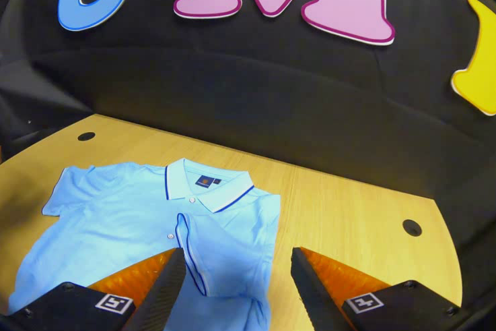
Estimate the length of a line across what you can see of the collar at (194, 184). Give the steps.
True span ≈ 14.9 cm
Edge pixels: (165, 178), (244, 195)
Apparent span = √((244 - 165)² + (195 - 178)²) = 81 px
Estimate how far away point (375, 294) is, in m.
0.061
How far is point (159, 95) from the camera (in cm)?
44.5
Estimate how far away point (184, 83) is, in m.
0.398
